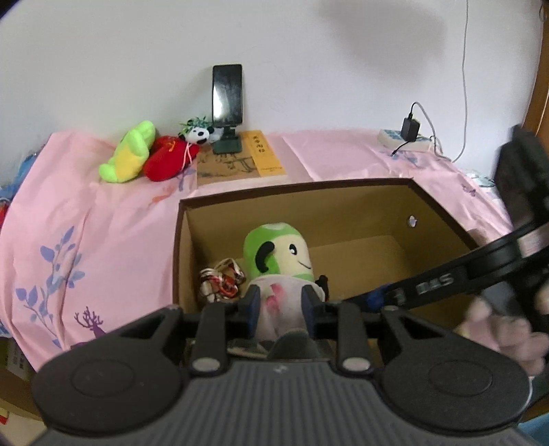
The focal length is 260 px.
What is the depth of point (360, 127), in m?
0.753
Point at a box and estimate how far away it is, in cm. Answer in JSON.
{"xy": [361, 237], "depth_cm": 39.5}
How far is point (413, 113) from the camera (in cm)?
74.3
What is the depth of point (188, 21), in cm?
42.6
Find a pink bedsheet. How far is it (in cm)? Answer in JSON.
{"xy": [86, 246], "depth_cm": 34.7}
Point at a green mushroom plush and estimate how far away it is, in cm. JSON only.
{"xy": [275, 248], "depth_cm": 26.7}
